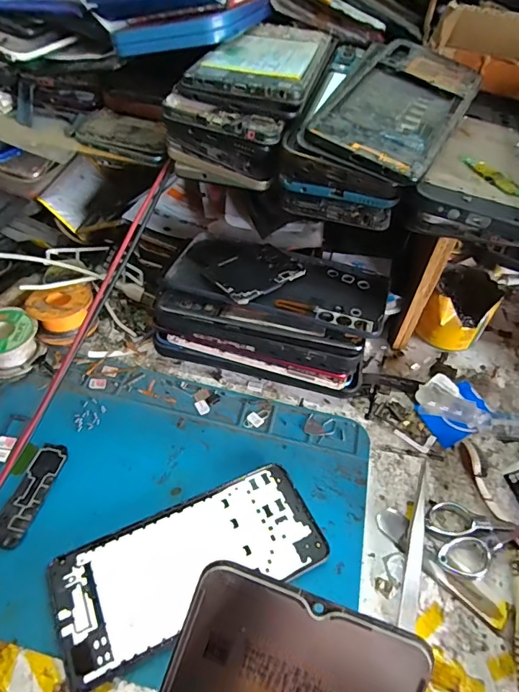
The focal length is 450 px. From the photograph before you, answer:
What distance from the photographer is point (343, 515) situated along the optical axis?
0.312 metres

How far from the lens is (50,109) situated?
14.26 inches

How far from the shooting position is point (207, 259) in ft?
1.141

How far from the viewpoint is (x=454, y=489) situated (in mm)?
333

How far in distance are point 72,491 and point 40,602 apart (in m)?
0.068

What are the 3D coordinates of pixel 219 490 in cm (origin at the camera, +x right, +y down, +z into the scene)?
(-2.8, 10.0, 31.1)

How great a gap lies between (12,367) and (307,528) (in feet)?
0.874

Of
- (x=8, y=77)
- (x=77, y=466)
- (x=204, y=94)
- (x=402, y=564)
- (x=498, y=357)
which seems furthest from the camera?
(x=498, y=357)

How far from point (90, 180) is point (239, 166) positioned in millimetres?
250

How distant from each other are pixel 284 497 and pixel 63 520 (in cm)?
14.8

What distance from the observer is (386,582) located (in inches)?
11.16

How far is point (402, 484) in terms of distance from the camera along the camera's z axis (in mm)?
332

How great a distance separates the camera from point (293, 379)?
13.96 inches

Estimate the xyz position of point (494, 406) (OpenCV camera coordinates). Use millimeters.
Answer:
(202, 52, 386)

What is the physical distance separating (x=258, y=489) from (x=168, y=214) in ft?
0.889

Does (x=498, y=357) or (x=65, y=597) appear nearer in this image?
(x=65, y=597)

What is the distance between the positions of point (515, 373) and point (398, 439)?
14.5cm

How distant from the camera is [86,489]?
0.312 m

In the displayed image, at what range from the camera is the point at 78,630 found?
0.824 feet

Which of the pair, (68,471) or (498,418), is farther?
(498,418)

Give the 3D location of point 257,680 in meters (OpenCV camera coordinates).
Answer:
(-0.001, 0.098, 0.132)

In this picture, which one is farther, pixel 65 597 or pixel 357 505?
pixel 357 505

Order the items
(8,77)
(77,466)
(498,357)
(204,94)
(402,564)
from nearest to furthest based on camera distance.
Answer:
(204,94)
(402,564)
(77,466)
(8,77)
(498,357)
